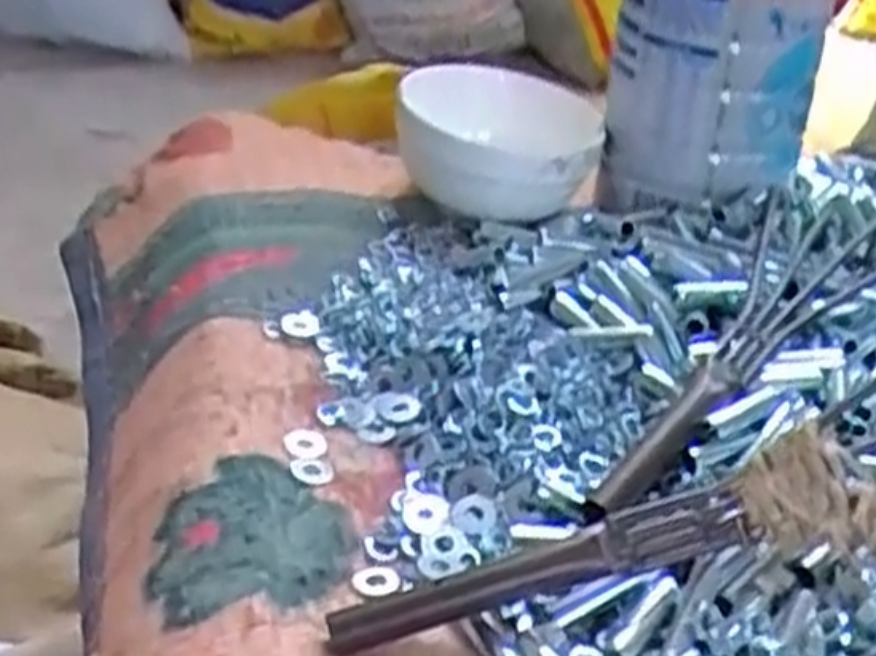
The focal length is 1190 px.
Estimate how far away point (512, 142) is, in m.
0.714
